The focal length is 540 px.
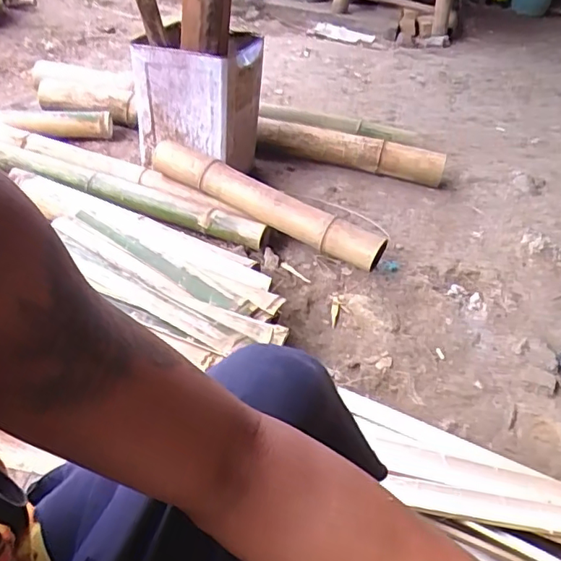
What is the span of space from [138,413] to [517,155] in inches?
80.05

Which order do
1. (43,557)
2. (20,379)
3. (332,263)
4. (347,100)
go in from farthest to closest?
1. (347,100)
2. (332,263)
3. (43,557)
4. (20,379)

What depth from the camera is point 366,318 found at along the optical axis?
1.094 metres

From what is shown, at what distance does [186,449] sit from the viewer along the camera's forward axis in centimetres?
28.5

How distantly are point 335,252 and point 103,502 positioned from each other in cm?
83.1

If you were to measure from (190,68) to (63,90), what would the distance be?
0.704 meters

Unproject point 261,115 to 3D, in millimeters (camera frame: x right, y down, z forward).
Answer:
(-59, -507, 1670)

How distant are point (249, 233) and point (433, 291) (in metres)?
0.424

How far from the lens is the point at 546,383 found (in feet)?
3.308

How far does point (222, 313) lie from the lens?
917mm

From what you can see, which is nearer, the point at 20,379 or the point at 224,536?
the point at 20,379

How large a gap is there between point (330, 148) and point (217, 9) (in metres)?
0.495

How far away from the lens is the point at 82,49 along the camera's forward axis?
249.3 cm

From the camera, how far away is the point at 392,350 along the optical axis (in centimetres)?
102.3

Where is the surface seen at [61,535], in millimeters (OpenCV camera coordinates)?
(-174, 202, 432)

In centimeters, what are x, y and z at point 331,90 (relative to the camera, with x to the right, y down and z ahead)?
(21.6, -80.6, 231.2)

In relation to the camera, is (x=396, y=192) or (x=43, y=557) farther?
(x=396, y=192)

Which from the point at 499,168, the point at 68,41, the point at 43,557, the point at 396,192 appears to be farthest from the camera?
the point at 68,41

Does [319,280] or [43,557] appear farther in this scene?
[319,280]

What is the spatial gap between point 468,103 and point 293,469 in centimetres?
226.2

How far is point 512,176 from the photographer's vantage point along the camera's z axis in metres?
1.690

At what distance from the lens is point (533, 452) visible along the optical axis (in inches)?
34.43

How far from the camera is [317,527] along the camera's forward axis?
318 mm
